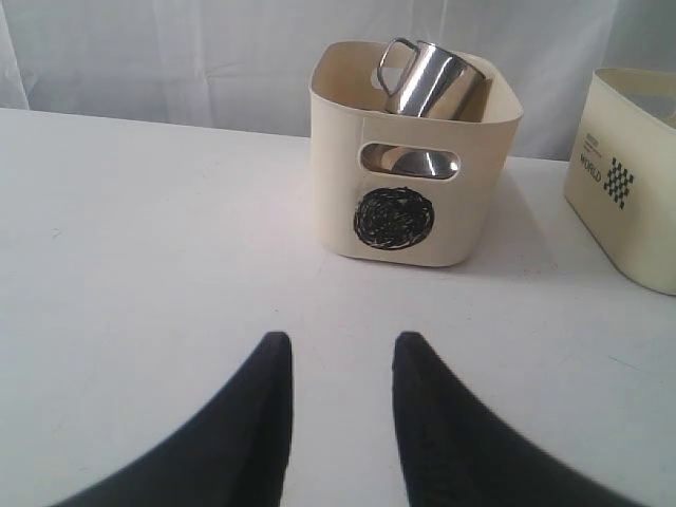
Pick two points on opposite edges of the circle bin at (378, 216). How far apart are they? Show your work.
True size ≈ 15.7 cm
Edges: (311, 143), (502, 167)
Size in the image = √((502 − 311)² + (167 − 143)²) = 193 px
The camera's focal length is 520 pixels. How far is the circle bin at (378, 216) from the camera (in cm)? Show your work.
Depth = focal length × true size / size in the image = 520 × 15.7 / 193 = 42.3 cm
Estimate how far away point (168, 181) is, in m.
0.577
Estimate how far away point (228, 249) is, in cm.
47.3
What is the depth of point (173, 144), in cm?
66.4
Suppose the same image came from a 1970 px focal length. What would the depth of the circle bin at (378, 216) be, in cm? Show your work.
Depth = focal length × true size / size in the image = 1970 × 15.7 / 193 = 160.3 cm
